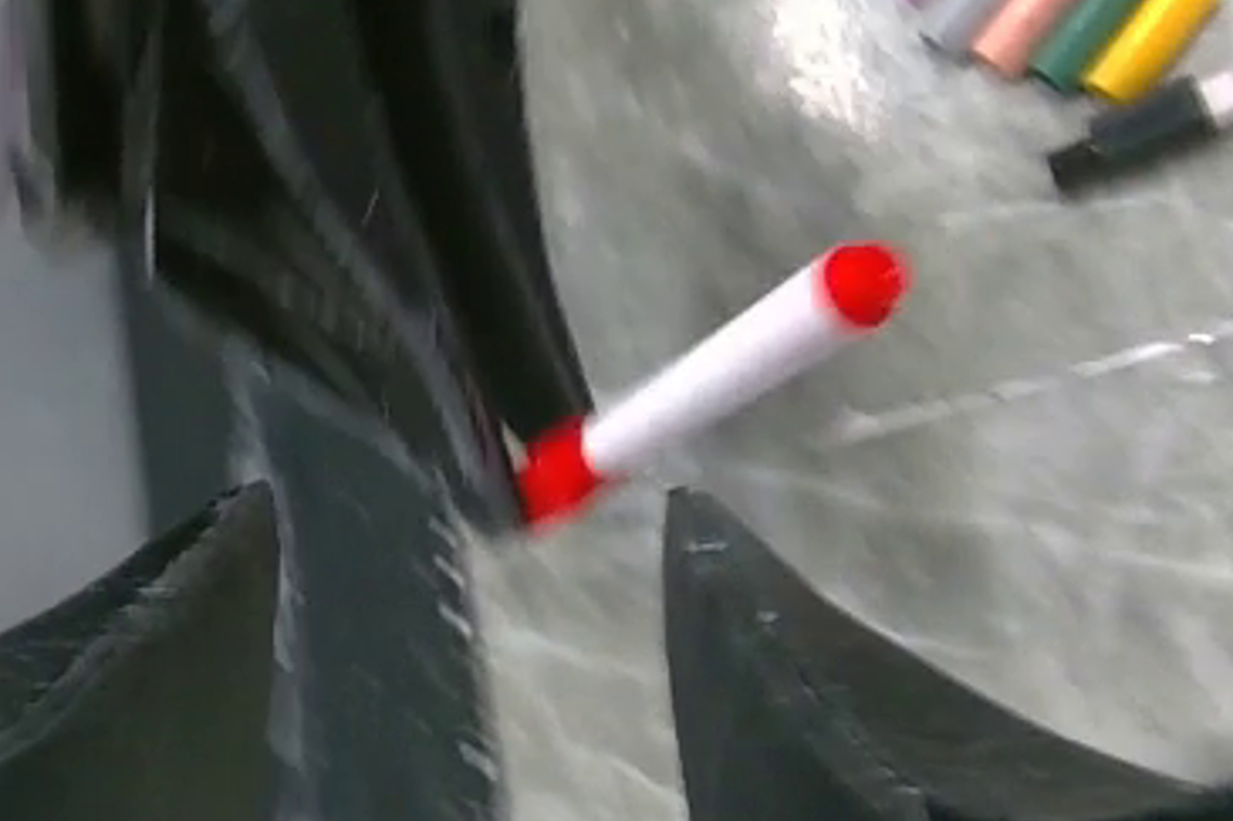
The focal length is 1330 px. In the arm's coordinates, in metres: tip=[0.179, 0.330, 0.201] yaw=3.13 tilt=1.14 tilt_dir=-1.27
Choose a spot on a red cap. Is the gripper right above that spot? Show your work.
Red cap: at (866, 278)
Going straight down, the gripper lands at: (958, 553)
Gap right in the image ≈ 0.042 m, after correcting for the viewing angle (in raw pixels, the point is left of the landing spot)
Gap up in the image ≈ 0.025 m
Image right, in the arm's axes = (cos(yaw), sin(yaw)) = (cos(3.13), sin(3.13)) = (-1.000, 0.012)
Image up, in the arm's axes = (-sin(yaw), cos(yaw)) = (-0.012, -1.000)
Move = gap right × image right + gap up × image up = 0.042 × (-1.000, 0.012) + 0.025 × (-0.012, -1.000) = (-0.042, -0.024) m
Goal = tip + move = (0.179, 0.330) + (-0.042, -0.024) = (0.137, 0.306) m
Length of the move = √((-0.042)² + (-0.024)²) = 0.048 m
Lined up (within 0.02 m)? 0.048 ≥ 0.02, so no
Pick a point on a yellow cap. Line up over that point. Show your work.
Yellow cap: at (1180, 5)
Going straight down, the gripper lands at: (958, 553)
Gap right in the image ≈ 0.056 m
Gap up in the image ≈ 0.115 m
Image right, in the arm's axes = (cos(yaw), sin(yaw)) = (cos(3.13), sin(3.13)) = (-1.000, 0.012)
Image up, in the arm's axes = (-sin(yaw), cos(yaw)) = (-0.012, -1.000)
Move = gap right × image right + gap up × image up = 0.056 × (-1.000, 0.012) + 0.115 × (-0.012, -1.000) = (-0.057, -0.114) m
Goal = tip + move = (0.179, 0.330) + (-0.057, -0.114) = (0.122, 0.216) m
Length of the move = √((-0.057)² + (-0.114)²) = 0.127 m
Lined up to begin with (within 0.02 m)? 0.127 ≥ 0.02, so no
